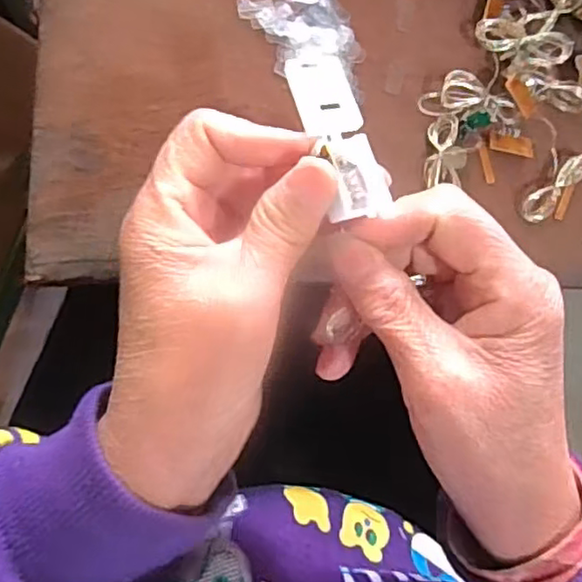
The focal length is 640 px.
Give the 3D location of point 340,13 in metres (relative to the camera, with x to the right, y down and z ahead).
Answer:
(0.025, -0.139, 0.306)

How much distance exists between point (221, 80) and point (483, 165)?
136 mm

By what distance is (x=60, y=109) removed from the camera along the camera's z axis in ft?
0.94

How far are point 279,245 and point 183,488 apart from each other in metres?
0.08

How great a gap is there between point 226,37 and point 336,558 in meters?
0.25

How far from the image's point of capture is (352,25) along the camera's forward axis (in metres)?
0.31

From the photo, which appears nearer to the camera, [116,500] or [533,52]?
[116,500]

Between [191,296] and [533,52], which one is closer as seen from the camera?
[191,296]

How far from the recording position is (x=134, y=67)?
11.47 inches

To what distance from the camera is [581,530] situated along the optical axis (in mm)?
221

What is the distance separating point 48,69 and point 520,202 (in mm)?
235

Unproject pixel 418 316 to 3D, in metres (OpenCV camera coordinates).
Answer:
(0.040, 0.007, 0.208)

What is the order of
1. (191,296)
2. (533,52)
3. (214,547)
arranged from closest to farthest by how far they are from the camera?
(191,296) < (214,547) < (533,52)

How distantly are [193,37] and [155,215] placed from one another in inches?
5.34

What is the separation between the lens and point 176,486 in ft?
0.69

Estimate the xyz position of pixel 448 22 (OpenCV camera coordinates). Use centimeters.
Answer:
(8.1, -14.0, 32.1)

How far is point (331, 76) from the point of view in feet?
0.69

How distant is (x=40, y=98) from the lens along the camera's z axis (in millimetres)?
283

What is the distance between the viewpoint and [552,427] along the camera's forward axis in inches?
8.31

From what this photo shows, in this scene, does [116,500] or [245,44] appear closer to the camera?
[116,500]

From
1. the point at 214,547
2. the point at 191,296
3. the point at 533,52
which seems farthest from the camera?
the point at 533,52

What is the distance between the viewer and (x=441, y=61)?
0.32m

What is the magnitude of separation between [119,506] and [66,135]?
0.554 feet
